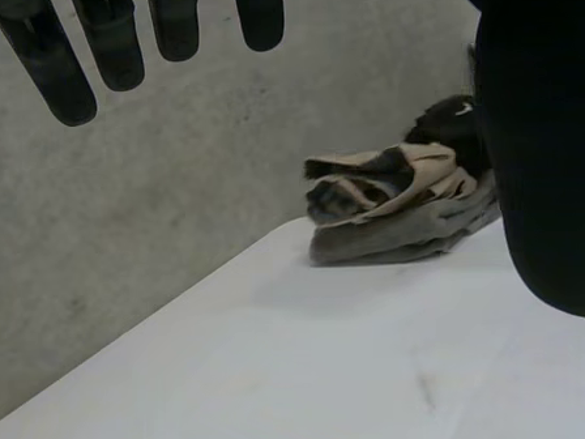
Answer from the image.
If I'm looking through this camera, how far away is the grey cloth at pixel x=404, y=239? 56.7 cm
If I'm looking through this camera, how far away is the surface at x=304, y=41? 108.5 cm
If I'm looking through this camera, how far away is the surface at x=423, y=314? 46.9 cm
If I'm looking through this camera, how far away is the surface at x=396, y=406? 36.5 cm
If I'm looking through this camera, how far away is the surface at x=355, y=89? 119.7 cm
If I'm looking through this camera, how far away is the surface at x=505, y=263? 50.2 cm
